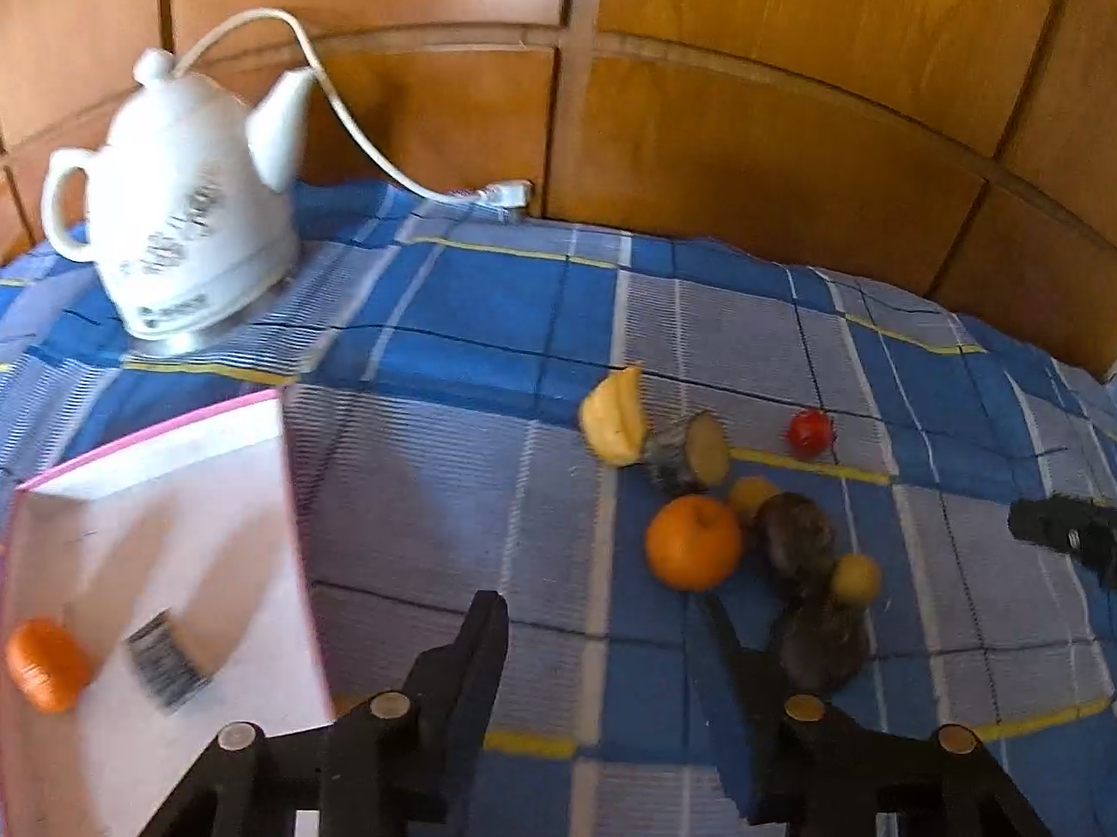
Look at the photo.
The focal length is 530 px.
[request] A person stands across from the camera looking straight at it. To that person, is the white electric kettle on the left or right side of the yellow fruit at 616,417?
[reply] right
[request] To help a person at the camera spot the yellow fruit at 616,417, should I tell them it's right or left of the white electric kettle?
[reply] right
